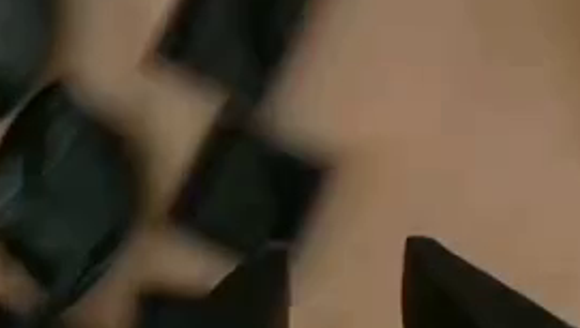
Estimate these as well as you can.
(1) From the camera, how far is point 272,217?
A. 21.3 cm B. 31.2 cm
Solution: B
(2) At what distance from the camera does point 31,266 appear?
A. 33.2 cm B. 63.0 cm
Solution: A
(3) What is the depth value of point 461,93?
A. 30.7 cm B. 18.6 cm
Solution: A
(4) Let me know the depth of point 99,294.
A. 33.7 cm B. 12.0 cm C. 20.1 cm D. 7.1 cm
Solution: A
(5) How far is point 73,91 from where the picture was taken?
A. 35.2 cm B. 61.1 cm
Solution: A
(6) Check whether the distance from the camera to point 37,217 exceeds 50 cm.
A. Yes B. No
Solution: B
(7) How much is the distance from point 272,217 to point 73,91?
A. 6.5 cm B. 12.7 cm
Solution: B
